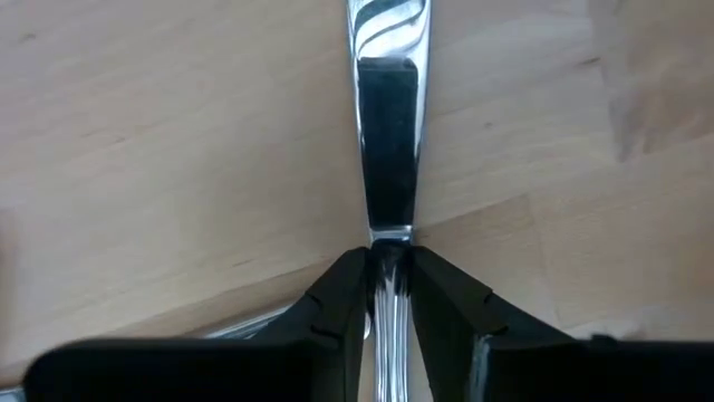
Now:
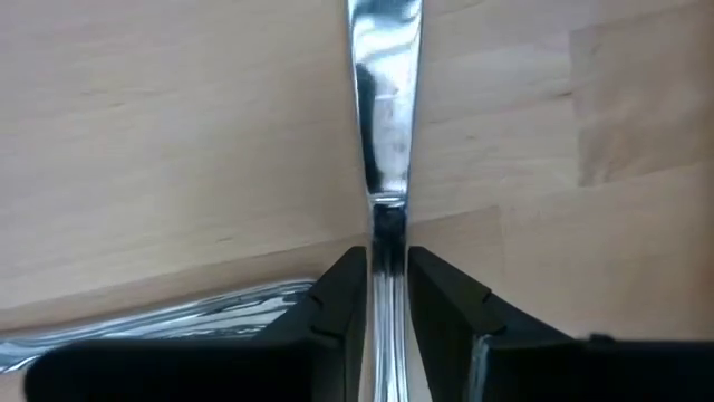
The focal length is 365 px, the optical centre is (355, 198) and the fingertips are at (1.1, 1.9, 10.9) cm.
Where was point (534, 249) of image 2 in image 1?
[575, 238]
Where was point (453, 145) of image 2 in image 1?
[469, 134]
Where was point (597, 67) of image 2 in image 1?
[621, 28]
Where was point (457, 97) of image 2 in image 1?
[468, 80]
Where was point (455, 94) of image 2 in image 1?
[465, 77]
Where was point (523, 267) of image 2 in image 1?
[565, 260]
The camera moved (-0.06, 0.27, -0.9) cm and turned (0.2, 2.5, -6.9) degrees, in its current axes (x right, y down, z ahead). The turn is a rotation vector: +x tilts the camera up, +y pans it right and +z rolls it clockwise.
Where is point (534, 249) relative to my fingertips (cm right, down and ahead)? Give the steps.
Match in image 1: (575, 238)
Lens distortion: small
Corrected for the turn = (575, 238) rotated by (-0.2, -2.5, 6.9) degrees = (548, 263)
Shift in x = 548 − 534 = 14 px
Pixels from centre = 548 − 355 = 193 px
Depth = (focal length × move right − pixels from centre × move ahead) / shift = (365 × (-0.06) − 193 × (-0.9)) / 14 = (-21.9 − (-173.7)) / 14 = 151.8 / 14 = 10.8 cm
Right of the camera = (x − centre x) × depth / focal length = (534 − 355) × 10.8 / 365 = 5.3 cm
Down from the camera = (y − centre y) × depth / focal length = (249 − 198) × 10.8 / 365 = 1.5 cm
Offset = (right, down, depth) − fingertips = (5.3, 1.5, 10.8) − (1.1, 1.9, 10.9) = (4.2, -0.4, -0.1) cm
Is that point where the fingertips would close? maybe
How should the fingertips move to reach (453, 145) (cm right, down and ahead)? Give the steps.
Match in image 1: (469, 134)
Lens distortion: small
Corrected for the turn = (469, 134) rotated by (-0.2, -2.5, 6.9) degrees = (458, 149)
Shift in x = 458 − 453 = 5 px, too small to triangulate
Depth ≈ 11.0 cm
Right of the camera = (x − centre x) × depth / focal length = (453 − 355) × 11.0 / 365 = 3.0 cm
Down from the camera = (y − centre y) × depth / focal length = (145 − 198) × 11.0 / 365 = -1.6 cm
Offset = (right, down, depth) − fingertips = (3.0, -1.6, 11.0) − (1.1, 1.9, 10.9) = (1.9, -3.5, 0.1) cm
Is that point where the fingertips would close? no
